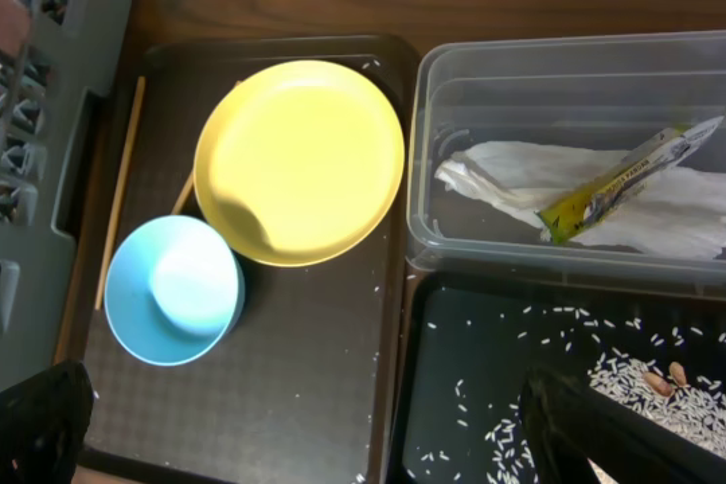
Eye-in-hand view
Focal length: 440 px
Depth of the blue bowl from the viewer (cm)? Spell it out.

forty centimetres

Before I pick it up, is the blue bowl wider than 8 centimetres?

yes

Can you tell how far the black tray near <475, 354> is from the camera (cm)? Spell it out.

thirty-three centimetres

